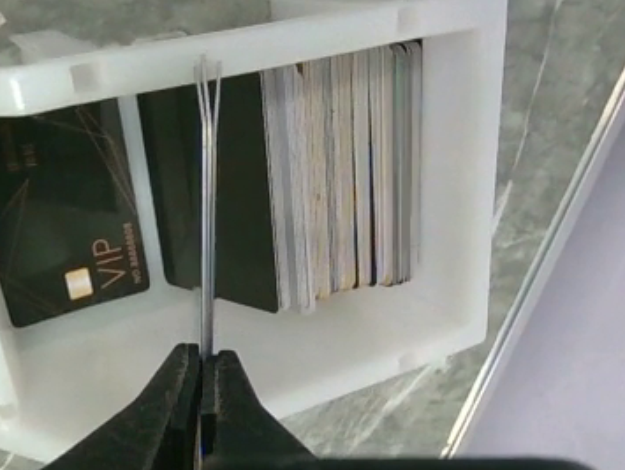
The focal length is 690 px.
[request] Camera-to-surface at (555,220) range?
(A) 14 centimeters (B) 62 centimeters (C) 23 centimeters (D) 38 centimeters
[reply] D
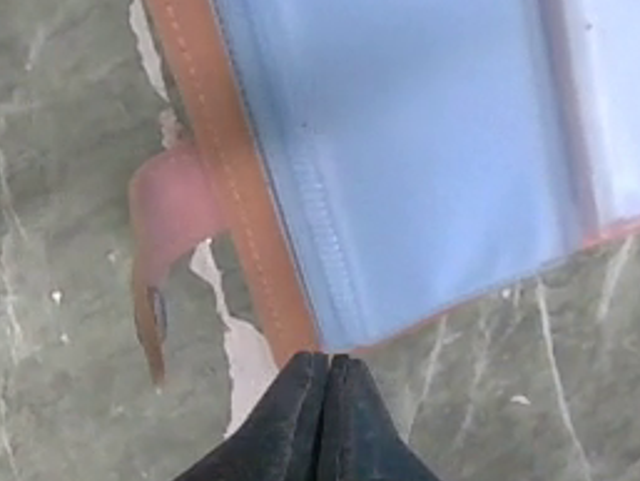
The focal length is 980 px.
[request] Camera-to-surface at (158,305) range?
(A) 21 centimeters (B) 54 centimeters (C) 34 centimeters
[reply] A
